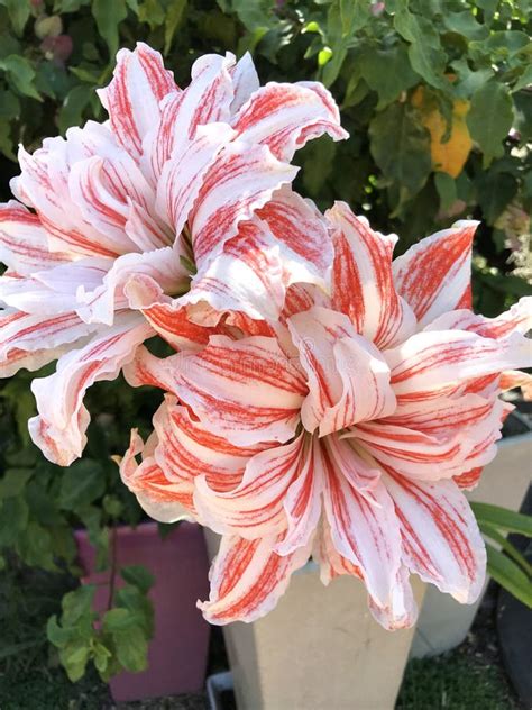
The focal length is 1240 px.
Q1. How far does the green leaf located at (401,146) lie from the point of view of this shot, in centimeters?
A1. 110.4 centimeters, roughly.

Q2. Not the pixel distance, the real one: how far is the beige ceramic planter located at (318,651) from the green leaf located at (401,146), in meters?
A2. I get 0.519 meters.

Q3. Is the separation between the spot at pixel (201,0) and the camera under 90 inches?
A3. Yes.

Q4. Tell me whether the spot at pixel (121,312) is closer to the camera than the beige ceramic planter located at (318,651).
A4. Yes.

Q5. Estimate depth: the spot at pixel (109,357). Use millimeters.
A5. The depth is 755 millimeters.

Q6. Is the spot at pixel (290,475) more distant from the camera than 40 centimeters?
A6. Yes.

